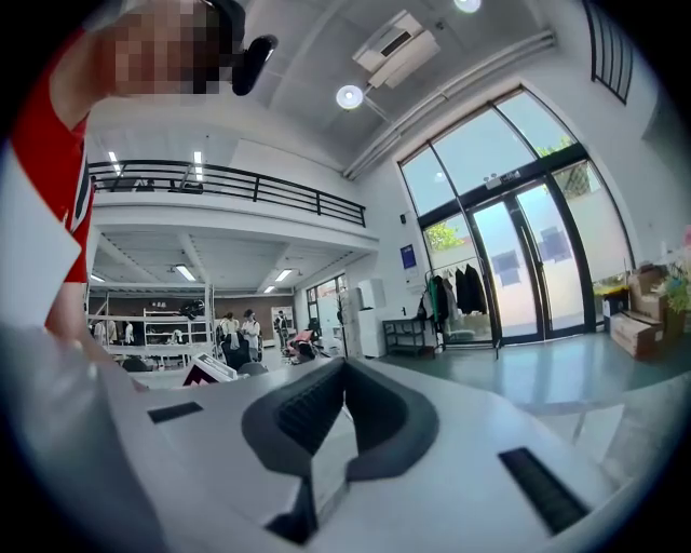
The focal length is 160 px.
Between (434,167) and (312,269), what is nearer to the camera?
(434,167)

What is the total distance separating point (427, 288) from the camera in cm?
273.1

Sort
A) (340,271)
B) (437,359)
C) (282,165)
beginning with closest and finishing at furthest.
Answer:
(437,359) → (282,165) → (340,271)

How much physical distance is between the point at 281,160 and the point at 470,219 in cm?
429.8

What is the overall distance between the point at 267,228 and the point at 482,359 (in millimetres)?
3887

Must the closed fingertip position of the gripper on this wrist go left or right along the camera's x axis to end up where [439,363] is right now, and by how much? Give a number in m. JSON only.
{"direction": "right", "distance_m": 1.415}

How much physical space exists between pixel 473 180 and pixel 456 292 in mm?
2148

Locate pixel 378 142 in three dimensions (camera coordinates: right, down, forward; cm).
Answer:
(73.2, -322.6, 323.7)

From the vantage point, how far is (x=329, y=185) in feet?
12.71

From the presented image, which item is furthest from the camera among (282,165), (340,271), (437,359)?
(340,271)

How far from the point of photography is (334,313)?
17.242 feet

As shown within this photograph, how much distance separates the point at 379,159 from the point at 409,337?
176.27 inches

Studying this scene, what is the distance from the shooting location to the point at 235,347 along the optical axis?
2.53 m

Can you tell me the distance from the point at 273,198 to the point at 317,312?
4.30 metres

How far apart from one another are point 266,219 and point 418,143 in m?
3.83

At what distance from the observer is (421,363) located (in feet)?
7.51

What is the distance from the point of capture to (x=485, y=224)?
229.2cm

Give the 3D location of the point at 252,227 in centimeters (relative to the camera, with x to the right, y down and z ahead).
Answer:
(-152.9, -77.8, 232.6)

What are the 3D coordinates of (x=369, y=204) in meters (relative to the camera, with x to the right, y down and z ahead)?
(0.576, -1.885, 4.072)

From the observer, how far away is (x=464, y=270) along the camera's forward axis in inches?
93.53

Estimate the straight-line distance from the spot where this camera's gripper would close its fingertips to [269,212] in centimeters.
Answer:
294.6

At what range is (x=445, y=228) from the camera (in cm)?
287.2

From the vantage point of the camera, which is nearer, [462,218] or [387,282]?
[462,218]

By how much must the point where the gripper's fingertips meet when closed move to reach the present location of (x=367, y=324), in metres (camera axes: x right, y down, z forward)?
(0.432, 0.995, 3.313)

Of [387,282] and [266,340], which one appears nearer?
[387,282]

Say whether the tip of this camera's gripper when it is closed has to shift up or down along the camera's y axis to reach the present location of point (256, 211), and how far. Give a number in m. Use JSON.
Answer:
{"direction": "up", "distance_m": 1.111}

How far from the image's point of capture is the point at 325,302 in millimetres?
5658
